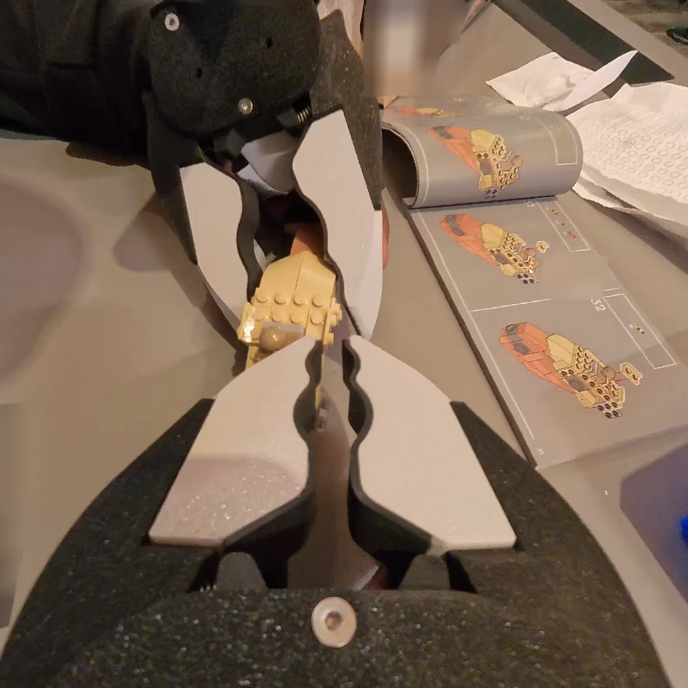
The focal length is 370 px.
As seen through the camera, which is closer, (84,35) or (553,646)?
(553,646)

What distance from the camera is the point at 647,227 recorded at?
0.997 ft

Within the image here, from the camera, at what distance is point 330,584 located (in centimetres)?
14.5

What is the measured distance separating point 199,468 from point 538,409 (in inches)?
7.22

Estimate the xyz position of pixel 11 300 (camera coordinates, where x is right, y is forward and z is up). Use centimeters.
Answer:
(-17.7, 19.2, 2.2)

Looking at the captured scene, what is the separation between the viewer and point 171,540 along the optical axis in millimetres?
60

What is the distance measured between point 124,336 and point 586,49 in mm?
597

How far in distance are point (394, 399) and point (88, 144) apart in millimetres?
298

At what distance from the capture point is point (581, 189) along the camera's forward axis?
1.032 feet

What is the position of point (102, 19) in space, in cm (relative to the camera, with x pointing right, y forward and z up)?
(-13.1, 20.8, 17.4)

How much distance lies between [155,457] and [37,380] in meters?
0.145

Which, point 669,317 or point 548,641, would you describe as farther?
point 669,317

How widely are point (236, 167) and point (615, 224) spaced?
28.6 cm

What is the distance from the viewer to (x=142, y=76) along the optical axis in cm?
21.3

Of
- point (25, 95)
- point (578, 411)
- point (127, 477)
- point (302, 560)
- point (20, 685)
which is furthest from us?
point (25, 95)

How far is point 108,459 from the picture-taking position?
0.158 m

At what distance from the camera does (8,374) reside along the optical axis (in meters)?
0.171

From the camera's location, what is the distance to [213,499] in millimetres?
67

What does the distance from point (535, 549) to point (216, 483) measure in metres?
0.059

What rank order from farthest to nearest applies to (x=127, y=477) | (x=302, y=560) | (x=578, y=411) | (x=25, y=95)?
(x=25, y=95) → (x=578, y=411) → (x=302, y=560) → (x=127, y=477)

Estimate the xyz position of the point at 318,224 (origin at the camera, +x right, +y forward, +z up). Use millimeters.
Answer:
(-13, 183, 57)

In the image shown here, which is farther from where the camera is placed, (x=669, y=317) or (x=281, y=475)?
(x=669, y=317)

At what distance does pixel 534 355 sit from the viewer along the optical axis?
21.8cm
